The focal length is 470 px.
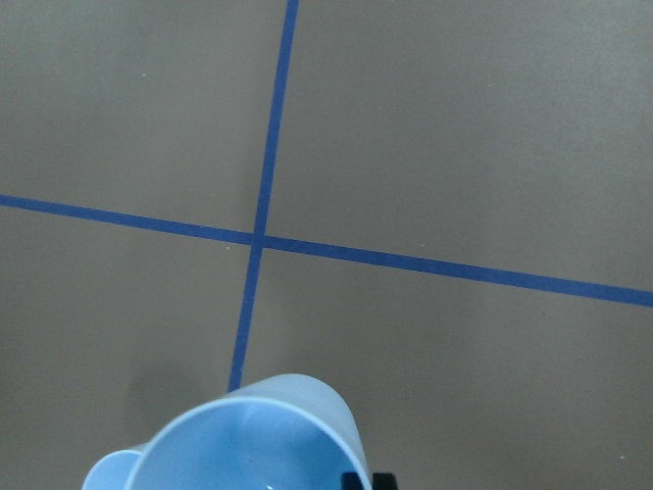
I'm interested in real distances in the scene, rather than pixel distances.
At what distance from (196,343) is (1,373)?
20.2 centimetres

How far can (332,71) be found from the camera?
0.380 m

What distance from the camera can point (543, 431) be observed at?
1.047ft

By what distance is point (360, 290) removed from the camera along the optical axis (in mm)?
358

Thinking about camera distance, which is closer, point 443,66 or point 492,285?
point 492,285

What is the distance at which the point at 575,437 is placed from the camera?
0.314m

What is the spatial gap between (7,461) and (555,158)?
52.5cm

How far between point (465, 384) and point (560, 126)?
0.642 ft

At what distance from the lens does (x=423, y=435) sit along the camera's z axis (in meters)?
0.338

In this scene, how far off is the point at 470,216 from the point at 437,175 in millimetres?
40

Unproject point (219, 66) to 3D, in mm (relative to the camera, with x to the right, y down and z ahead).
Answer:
(-92, -152, 405)

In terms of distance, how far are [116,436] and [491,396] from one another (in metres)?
0.305

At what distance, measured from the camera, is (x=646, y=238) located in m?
0.315

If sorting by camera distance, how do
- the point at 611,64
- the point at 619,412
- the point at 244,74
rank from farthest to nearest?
1. the point at 244,74
2. the point at 611,64
3. the point at 619,412

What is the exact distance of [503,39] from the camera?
13.76 inches

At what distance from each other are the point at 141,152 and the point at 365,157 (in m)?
0.201

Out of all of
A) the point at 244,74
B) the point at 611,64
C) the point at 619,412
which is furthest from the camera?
the point at 244,74

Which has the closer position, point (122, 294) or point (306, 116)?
point (306, 116)

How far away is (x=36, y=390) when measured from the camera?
421 mm

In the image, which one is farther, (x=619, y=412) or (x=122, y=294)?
(x=122, y=294)

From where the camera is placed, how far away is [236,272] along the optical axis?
38.4 cm

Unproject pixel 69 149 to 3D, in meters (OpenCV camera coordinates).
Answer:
(-0.238, -0.087, 0.436)

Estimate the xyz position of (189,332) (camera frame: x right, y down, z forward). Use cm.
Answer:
(-11.4, 7.4, 38.9)
